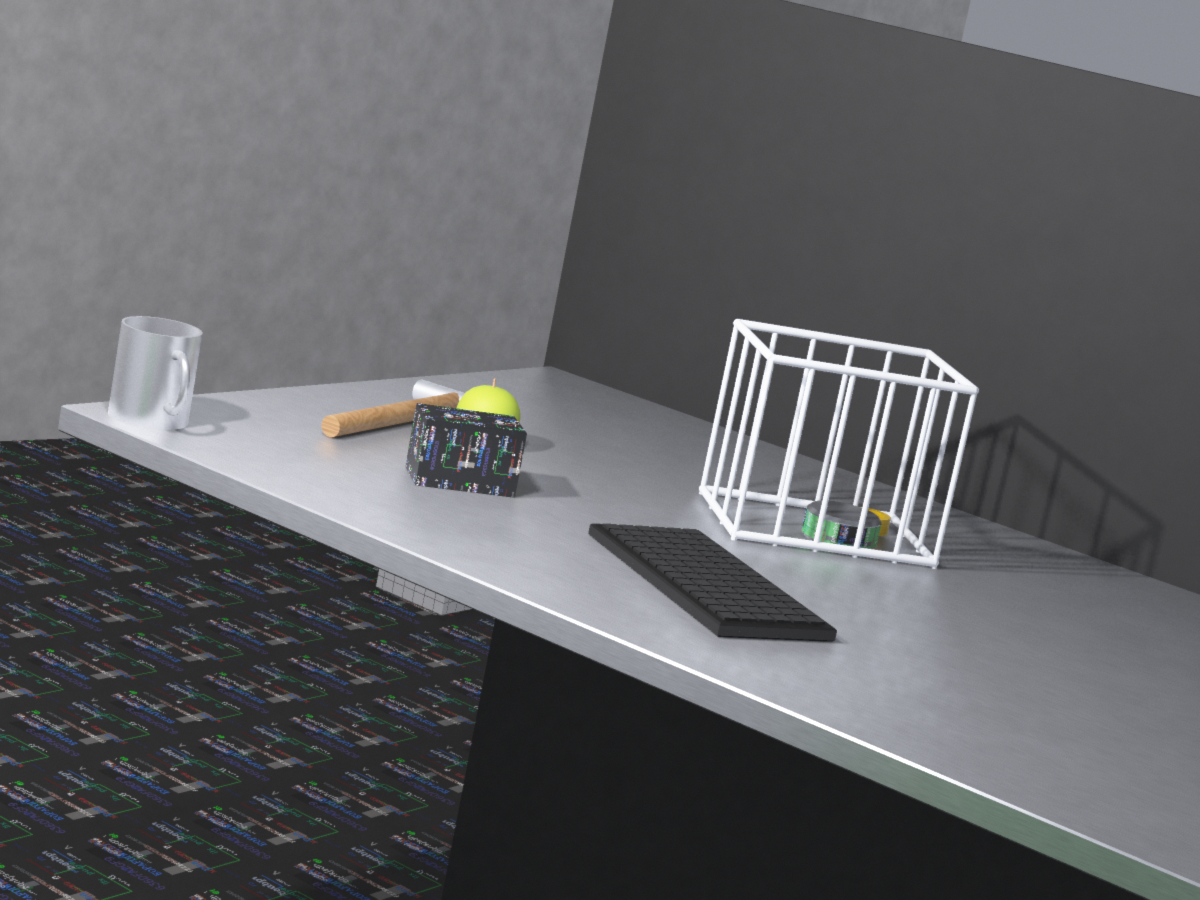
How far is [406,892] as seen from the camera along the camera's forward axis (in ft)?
12.056

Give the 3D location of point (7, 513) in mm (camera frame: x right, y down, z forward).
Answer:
(-1192, 128, 5068)

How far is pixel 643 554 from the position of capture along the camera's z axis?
2.536m

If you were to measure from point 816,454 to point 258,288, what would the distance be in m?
3.008

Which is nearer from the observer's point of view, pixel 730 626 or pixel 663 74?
pixel 730 626

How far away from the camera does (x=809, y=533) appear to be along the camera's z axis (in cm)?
278.2

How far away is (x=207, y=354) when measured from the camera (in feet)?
19.391

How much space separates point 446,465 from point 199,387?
332.9 centimetres

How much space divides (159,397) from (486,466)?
358 millimetres

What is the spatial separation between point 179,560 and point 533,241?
1.881m

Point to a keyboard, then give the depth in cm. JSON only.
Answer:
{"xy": [711, 583], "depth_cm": 248.3}

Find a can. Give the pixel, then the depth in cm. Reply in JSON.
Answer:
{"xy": [841, 524], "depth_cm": 275.9}

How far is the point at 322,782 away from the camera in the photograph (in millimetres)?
4019

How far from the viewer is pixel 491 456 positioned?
2.700m

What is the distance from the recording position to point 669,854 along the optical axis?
11.042 feet

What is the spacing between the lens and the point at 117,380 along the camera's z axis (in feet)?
8.894

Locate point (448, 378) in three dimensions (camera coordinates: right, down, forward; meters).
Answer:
(-0.194, -0.092, 3.227)

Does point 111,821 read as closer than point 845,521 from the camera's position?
No

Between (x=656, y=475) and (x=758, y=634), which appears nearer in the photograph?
(x=758, y=634)
